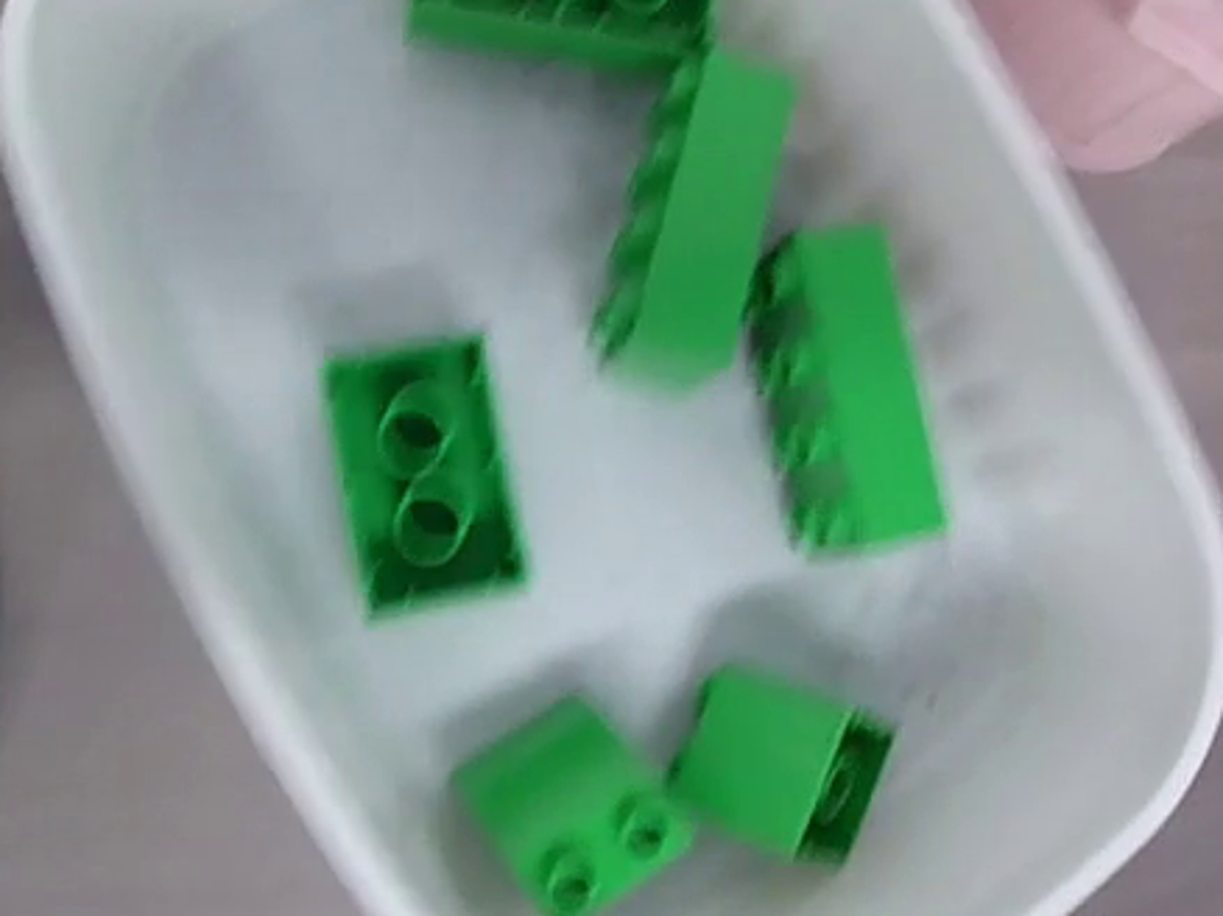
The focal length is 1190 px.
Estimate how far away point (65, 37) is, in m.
0.17
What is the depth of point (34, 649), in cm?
19.5
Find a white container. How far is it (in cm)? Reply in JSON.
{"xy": [255, 188], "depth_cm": 21.4}
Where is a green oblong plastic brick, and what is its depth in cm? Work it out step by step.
Pixel: (573, 811)
Edge pixels: (521, 729), (629, 892)
Size in pixels = √((629 - 521)² + (892 - 729)²) = 196 px
Real size ≈ 3.6 cm
Distance from the camera = focal length × real size / size in pixels = 1190 × 3.6 / 196 = 21.9 cm
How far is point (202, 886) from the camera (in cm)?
20.1
